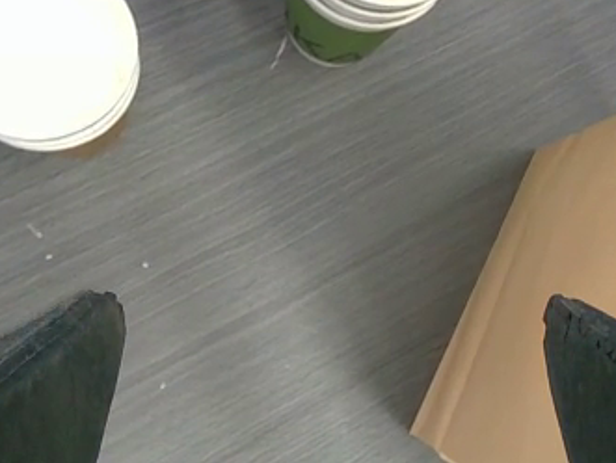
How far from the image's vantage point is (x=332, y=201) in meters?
0.47

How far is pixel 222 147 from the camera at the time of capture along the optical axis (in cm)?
46.2

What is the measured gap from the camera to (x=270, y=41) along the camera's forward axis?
0.47 meters

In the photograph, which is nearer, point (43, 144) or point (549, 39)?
point (43, 144)

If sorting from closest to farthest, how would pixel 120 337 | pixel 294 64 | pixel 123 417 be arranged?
pixel 120 337
pixel 123 417
pixel 294 64

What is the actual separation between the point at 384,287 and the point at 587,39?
0.23m

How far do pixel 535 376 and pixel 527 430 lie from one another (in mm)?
26

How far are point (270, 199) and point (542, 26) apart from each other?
230mm

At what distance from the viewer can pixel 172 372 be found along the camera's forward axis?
1.457ft

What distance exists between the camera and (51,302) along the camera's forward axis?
1.436ft

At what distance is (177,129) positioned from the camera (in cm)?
45.9

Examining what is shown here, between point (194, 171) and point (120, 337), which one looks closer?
point (120, 337)

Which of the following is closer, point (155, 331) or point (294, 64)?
point (155, 331)

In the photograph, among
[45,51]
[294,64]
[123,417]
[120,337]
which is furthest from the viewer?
[294,64]

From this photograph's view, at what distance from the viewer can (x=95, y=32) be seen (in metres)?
0.34

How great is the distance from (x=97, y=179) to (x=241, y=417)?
0.17 m

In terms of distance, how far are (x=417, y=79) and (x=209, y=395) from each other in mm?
244

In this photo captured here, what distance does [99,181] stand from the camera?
44.9cm

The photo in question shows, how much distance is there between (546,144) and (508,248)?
3.81 inches

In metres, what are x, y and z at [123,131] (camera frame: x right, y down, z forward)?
(-0.112, -0.062, 0.453)

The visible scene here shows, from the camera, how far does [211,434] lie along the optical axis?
17.48 inches

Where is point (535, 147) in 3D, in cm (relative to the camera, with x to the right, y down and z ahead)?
(15.6, -5.8, 49.5)

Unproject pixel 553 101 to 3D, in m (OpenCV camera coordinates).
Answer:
(0.172, -0.091, 0.500)
